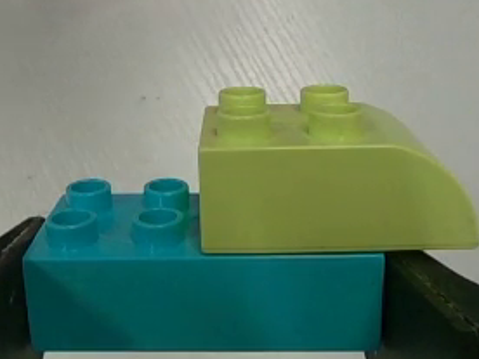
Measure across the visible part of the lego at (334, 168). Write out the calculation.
Physical span ≈ 4.1 cm
Endpoints: (200, 171), (441, 166)
Apparent span = √((441 - 200)² + (171 - 166)²) = 241 px
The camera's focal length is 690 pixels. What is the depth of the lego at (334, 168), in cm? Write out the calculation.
Depth = focal length · physical span / apparent span = 690 · 4.1 / 241 = 11.7 cm
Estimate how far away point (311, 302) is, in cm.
12.0
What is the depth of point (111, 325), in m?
0.12
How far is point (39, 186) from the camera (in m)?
0.33
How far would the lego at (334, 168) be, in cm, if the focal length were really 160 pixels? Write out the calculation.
Depth = focal length · physical span / apparent span = 160 · 4.1 / 241 = 2.7 cm
